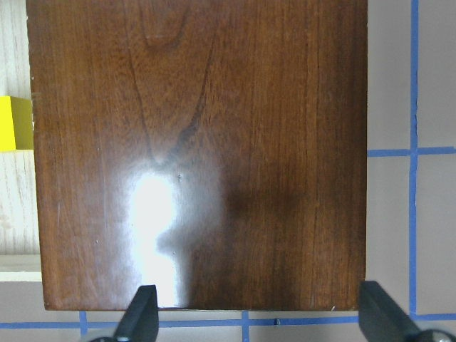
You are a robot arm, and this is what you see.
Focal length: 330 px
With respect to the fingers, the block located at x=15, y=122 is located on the left.
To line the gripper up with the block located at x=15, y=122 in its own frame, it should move 8.3 in left and 3.4 in up.
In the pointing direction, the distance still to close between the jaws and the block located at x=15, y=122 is 6.0 in.
